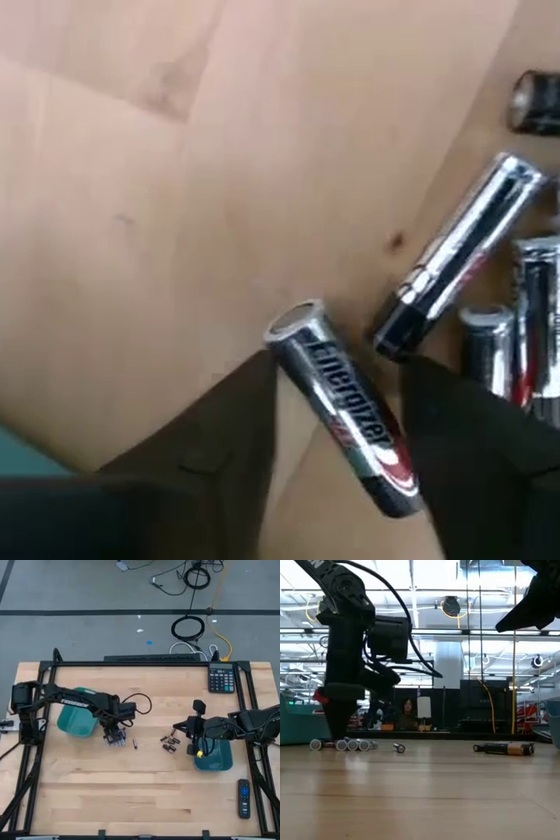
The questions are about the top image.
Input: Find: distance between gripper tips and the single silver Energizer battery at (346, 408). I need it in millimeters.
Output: 15
